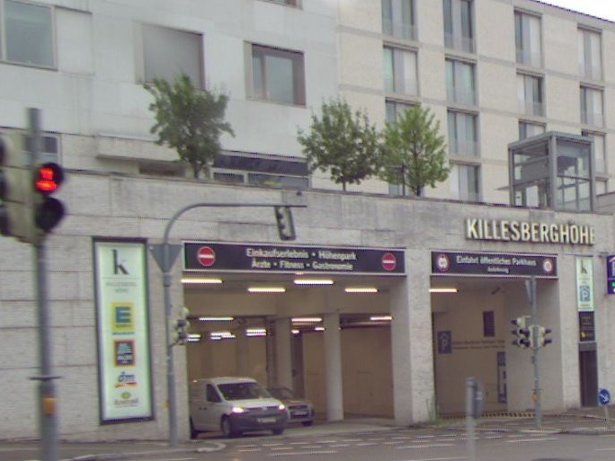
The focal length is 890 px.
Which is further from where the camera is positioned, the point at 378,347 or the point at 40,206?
the point at 378,347

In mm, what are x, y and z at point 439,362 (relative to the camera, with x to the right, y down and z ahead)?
(6057, 5808, 40046)

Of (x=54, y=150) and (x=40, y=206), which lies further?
(x=54, y=150)

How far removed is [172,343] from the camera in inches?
822

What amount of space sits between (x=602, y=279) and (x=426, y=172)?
30.8ft

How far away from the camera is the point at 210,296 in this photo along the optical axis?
3416 centimetres

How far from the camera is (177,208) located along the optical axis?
21.5 m

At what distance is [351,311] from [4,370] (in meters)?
18.3

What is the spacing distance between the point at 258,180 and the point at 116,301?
9648 millimetres

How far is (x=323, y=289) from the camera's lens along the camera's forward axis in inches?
1282

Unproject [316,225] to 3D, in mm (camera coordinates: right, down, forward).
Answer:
(336, -139, 26935)

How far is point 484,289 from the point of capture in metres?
37.6

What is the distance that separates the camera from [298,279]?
29.6 meters

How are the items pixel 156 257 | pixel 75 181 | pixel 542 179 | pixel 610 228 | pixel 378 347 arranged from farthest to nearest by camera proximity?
pixel 378 347 → pixel 610 228 → pixel 542 179 → pixel 75 181 → pixel 156 257

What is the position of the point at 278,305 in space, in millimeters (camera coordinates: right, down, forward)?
(-1105, 2839, 35100)

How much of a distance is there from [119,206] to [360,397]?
24.5 metres

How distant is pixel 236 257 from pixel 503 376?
44.6 feet

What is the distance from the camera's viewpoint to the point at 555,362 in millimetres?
31596

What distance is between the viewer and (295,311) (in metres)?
33.9

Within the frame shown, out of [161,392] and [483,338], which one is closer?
[161,392]

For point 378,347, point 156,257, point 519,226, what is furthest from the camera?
point 378,347

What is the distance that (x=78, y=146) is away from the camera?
28.7m

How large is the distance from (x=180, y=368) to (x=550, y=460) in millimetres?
12987
